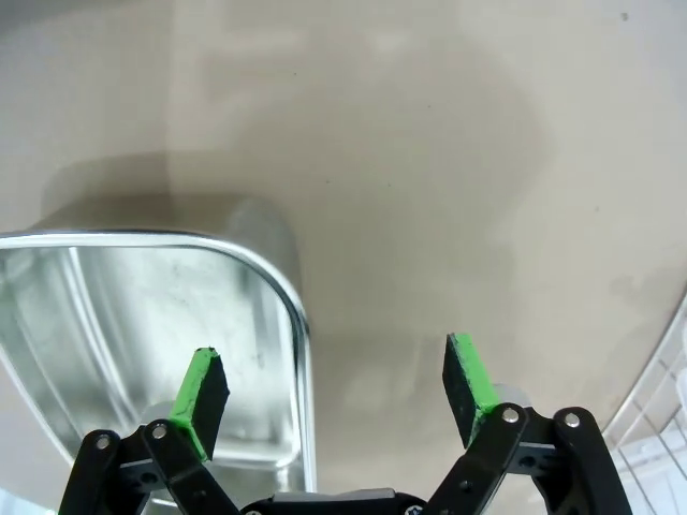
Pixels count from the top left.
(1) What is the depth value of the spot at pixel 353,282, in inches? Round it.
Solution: Roughly 6 inches
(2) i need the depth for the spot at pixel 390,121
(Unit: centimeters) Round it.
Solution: Roughly 12 centimeters
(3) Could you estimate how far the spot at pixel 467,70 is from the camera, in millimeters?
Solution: Roughly 110 millimeters
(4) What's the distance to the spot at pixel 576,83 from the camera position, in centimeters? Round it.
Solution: Roughly 11 centimeters
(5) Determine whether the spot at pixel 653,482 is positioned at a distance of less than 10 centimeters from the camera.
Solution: No
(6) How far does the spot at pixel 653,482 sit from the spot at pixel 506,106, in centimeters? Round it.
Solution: Roughly 30 centimeters
